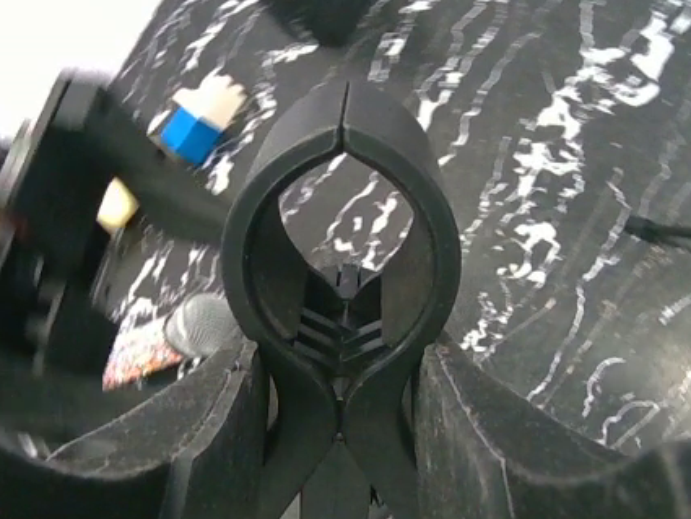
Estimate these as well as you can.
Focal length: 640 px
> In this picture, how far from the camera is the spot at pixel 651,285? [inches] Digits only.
14.7
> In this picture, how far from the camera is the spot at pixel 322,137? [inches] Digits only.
3.8
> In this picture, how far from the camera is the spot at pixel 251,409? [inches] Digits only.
4.2
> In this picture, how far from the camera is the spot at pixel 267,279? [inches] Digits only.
5.0
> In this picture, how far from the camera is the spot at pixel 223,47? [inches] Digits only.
25.0
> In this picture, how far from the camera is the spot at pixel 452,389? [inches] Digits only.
3.9
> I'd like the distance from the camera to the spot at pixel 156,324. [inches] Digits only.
22.2
